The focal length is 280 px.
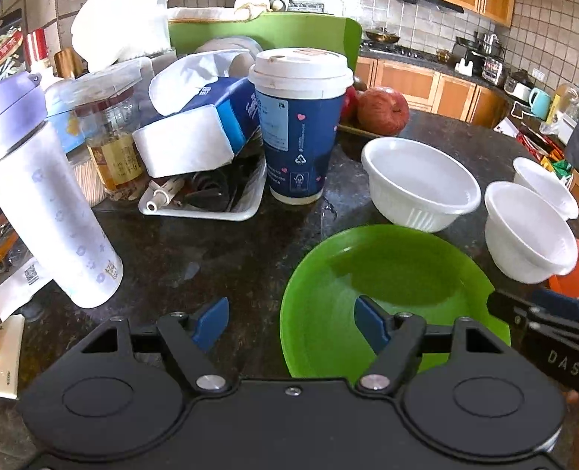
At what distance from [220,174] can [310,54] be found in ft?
0.46

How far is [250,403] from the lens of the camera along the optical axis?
53mm

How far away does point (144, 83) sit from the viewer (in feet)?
0.76

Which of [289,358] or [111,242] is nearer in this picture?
[289,358]

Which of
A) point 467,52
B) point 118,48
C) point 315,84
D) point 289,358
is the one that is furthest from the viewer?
point 467,52

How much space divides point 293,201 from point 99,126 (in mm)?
218

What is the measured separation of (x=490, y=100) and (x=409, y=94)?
855 millimetres

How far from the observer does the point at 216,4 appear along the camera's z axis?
115.3 cm

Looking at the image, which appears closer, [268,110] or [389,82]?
[268,110]

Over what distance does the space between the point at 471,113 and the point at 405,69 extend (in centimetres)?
80.9

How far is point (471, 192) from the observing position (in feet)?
0.75

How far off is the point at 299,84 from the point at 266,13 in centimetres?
35.1

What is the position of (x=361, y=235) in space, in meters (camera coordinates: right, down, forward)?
(0.062, 0.000, 0.233)

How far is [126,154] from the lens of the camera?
242mm

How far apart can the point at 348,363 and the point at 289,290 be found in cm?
6.7

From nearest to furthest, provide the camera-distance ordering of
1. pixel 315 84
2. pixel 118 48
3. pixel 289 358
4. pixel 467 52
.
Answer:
1. pixel 289 358
2. pixel 315 84
3. pixel 118 48
4. pixel 467 52

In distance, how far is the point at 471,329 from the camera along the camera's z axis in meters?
0.08

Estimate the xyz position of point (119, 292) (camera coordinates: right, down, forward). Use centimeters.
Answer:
(-15.1, 5.0, 20.9)

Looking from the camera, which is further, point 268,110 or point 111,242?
point 111,242

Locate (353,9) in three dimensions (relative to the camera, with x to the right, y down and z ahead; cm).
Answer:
(61.5, -221.5, 199.7)

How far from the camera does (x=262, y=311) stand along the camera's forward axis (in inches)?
8.09

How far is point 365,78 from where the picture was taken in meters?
2.06

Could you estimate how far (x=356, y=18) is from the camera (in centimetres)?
206.8
